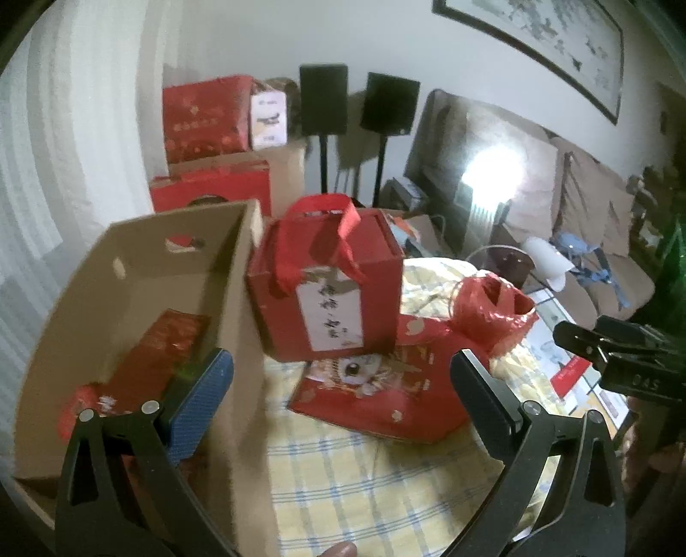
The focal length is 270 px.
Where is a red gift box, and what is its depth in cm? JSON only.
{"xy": [325, 271], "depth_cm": 19.7}
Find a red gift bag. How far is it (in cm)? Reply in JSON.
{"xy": [401, 395], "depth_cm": 22.8}
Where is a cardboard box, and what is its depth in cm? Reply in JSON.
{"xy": [129, 277], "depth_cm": 31.7}
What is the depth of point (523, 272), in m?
0.511
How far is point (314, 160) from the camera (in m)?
0.996
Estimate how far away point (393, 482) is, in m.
0.181
